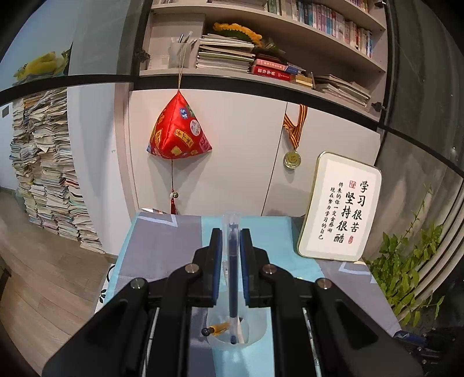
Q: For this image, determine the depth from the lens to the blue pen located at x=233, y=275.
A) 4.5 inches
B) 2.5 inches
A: A) 4.5 inches
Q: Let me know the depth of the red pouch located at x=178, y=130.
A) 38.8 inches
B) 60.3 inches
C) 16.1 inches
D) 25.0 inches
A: C) 16.1 inches
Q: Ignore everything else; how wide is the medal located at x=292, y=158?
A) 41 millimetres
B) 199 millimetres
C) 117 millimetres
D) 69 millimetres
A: D) 69 millimetres
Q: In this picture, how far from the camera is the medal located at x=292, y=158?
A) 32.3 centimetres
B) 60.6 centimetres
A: B) 60.6 centimetres
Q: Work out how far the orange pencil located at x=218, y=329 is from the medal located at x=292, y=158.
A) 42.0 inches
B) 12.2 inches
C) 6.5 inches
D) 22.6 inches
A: D) 22.6 inches
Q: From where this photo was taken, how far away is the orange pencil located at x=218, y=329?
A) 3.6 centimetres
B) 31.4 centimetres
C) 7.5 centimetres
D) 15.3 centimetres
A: D) 15.3 centimetres
